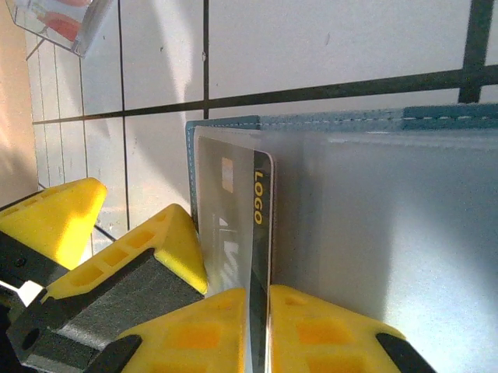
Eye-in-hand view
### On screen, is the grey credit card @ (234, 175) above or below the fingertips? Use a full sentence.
The grey credit card @ (234, 175) appears above the fingertips in the 2D image.

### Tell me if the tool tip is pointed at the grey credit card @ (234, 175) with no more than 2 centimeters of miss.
no

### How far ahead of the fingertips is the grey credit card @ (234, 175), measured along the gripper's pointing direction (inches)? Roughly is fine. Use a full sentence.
The approach-axis offset between the TCP and the grey credit card @ (234, 175) is 1 inch.

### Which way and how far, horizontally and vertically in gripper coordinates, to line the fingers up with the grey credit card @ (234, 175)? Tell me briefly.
Move 0.7 centimeters to the left and 3.0 centimeters up.

